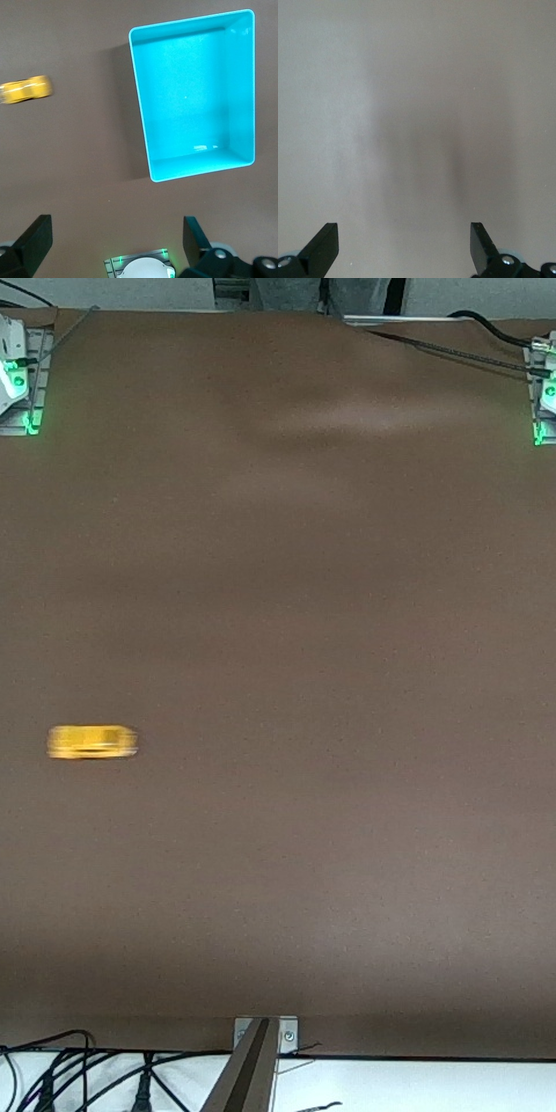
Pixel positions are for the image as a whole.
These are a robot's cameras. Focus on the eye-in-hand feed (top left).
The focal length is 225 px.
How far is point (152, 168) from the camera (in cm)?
55.7
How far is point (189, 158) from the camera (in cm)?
57.5
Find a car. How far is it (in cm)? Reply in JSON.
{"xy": [24, 90], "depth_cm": 51.7}
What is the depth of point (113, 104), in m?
0.546
